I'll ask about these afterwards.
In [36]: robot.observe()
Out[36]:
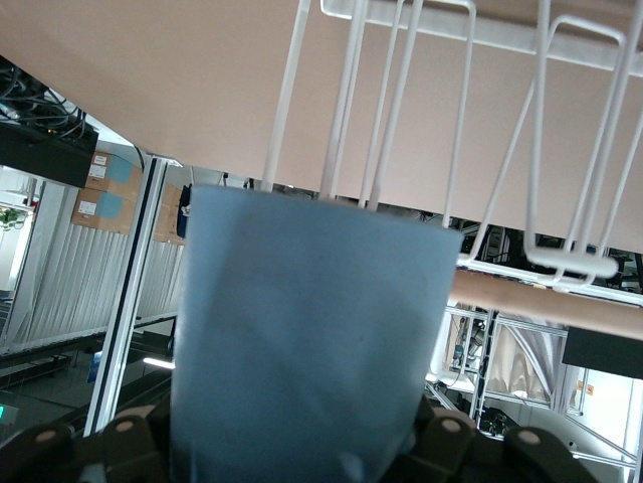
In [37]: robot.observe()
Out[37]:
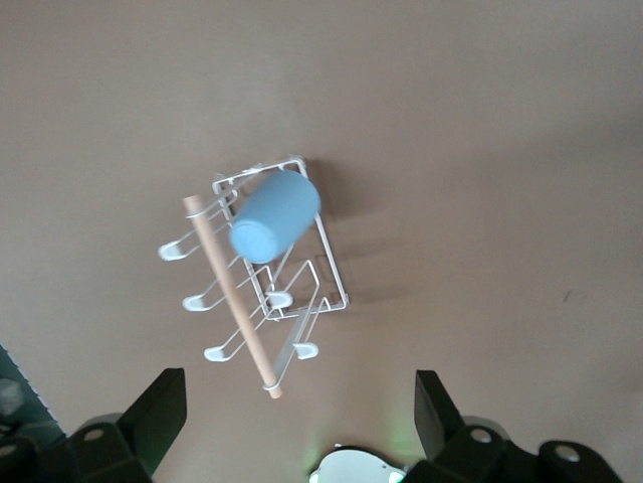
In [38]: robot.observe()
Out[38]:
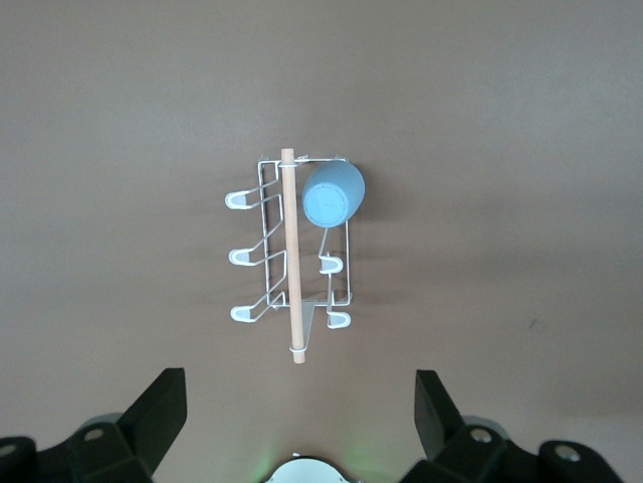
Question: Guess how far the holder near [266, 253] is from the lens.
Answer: 61.7 centimetres

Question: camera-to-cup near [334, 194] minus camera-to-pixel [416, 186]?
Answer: -15.3 centimetres

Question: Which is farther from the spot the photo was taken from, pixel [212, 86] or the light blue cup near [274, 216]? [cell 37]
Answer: pixel [212, 86]

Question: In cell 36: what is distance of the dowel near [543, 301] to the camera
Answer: 16.6 centimetres

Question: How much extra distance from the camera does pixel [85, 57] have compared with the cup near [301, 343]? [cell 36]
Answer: 33.1 centimetres

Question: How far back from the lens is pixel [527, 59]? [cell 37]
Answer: 41.8 centimetres

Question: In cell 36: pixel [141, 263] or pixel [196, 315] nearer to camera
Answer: pixel [196, 315]

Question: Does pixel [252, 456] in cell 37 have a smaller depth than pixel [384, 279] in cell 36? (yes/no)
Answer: no

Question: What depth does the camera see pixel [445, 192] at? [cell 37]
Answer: 49.3 centimetres

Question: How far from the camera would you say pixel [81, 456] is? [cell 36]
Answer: 9.8 centimetres

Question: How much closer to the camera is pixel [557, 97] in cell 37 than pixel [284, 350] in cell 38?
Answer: 23.1 centimetres

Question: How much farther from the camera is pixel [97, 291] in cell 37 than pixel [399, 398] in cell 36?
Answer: 57.9 centimetres

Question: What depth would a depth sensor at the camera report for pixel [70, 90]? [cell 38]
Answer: 57.9 centimetres

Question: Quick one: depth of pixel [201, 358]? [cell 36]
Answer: 10.1 centimetres

